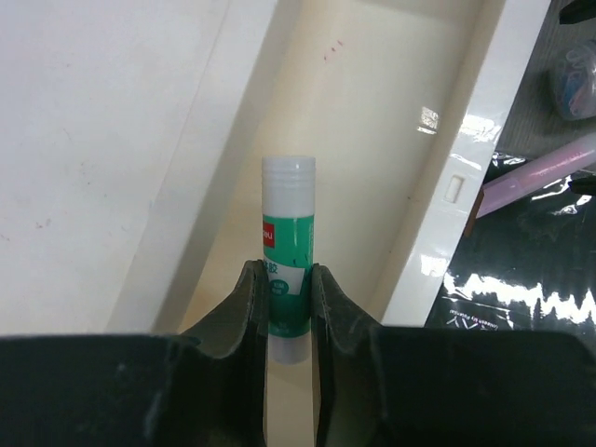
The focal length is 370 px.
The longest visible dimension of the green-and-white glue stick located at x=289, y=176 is 7.5 cm.
